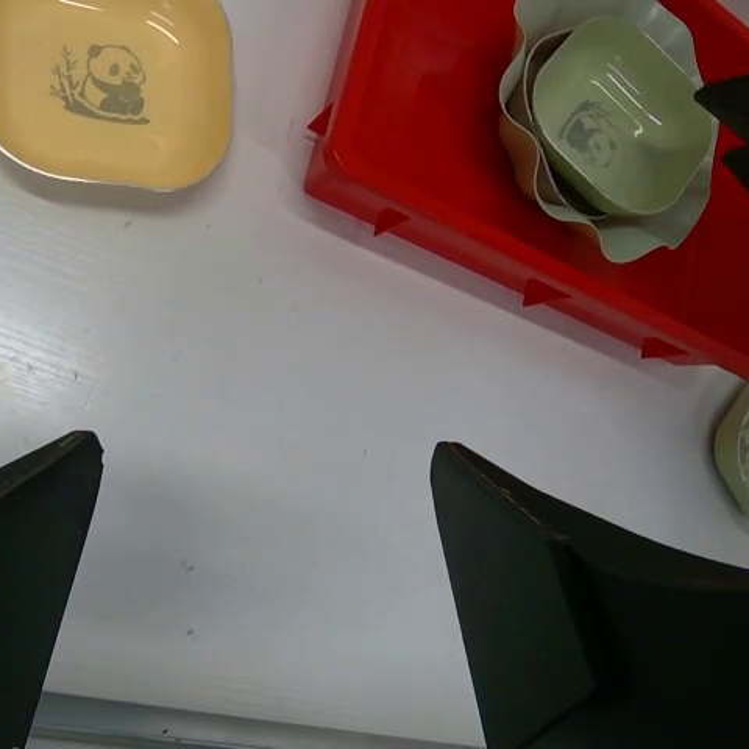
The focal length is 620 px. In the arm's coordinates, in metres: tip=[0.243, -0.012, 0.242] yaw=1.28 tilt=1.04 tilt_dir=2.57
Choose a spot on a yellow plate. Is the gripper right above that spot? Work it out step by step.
Yellow plate: pixel (108, 92)
Going straight down, the gripper lands at: (111, 442)
Error right in the image ≈ -0.011 m
Error up in the image ≈ 0.210 m
Image right, in the arm's axes = (cos(yaw), sin(yaw)) = (cos(1.28), sin(1.28)) = (0.287, 0.958)
Image up, in the arm's axes = (-sin(yaw), cos(yaw)) = (-0.958, 0.287)
Move = error right * image right + error up * image up = -0.011 * (0.287, 0.958) + 0.210 * (-0.958, 0.287) = (-0.204, 0.050) m
Target = tip + move = (0.243, -0.012) + (-0.204, 0.050) = (0.039, 0.038) m
Distance to move = sqrt((-0.204)^2 + 0.050^2) = 0.210 m
Lined up (within 0.02 m)? 0.210 >= 0.02, so no
